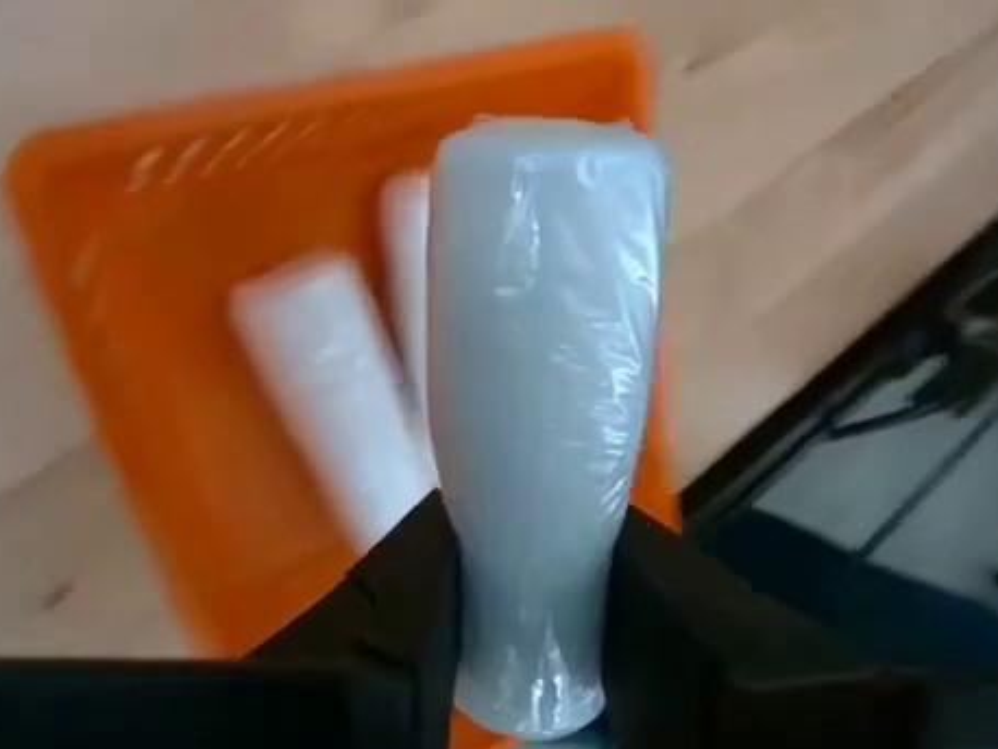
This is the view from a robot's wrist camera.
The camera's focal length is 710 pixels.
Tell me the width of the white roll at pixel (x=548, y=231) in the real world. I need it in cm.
2.5

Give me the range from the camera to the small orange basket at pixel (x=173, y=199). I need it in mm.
160

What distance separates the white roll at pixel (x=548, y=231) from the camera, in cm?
7.4

